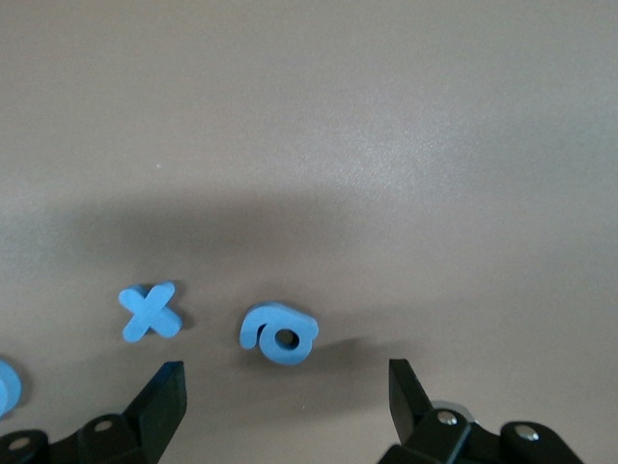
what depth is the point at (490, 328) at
about 180 mm

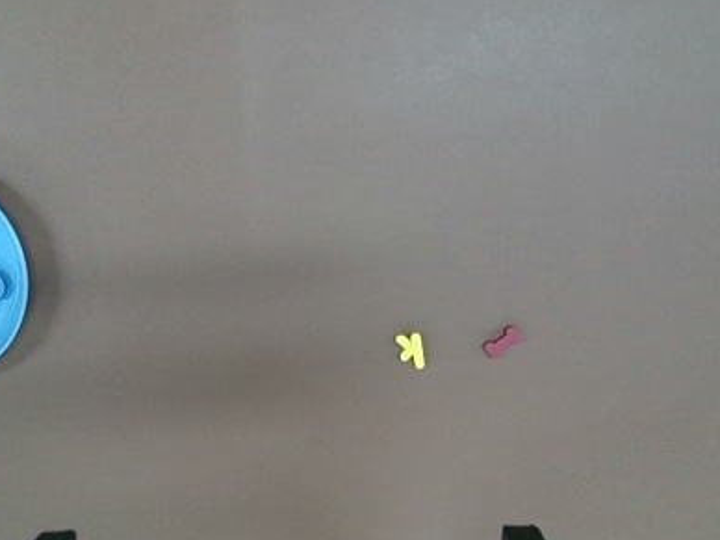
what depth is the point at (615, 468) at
about 672 mm

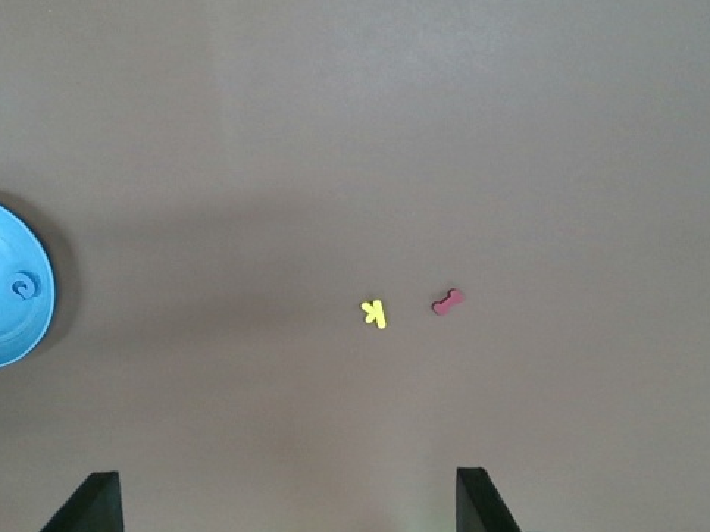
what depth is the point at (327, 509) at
about 701 mm

